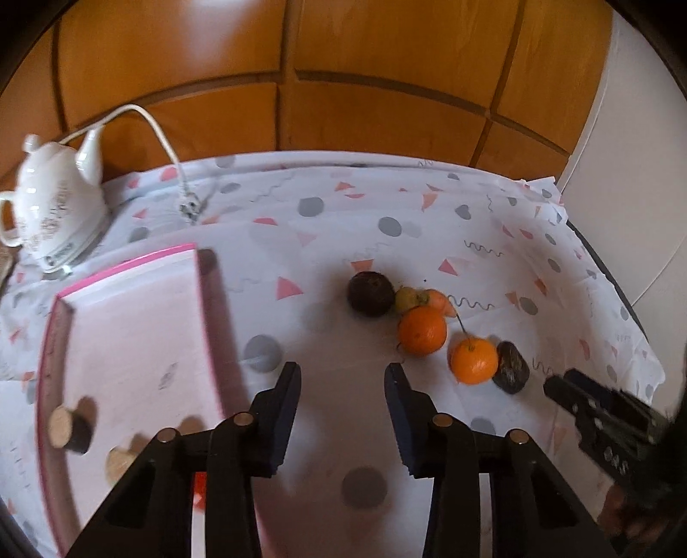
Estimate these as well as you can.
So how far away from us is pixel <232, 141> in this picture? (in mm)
~326 millimetres
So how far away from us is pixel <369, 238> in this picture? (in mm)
~299 millimetres
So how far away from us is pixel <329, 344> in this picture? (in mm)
~206 millimetres
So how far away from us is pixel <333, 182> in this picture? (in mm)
~362 millimetres
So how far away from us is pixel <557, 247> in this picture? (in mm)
~391 millimetres
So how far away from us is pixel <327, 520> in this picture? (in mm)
~123 millimetres
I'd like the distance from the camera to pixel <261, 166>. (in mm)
~351 millimetres
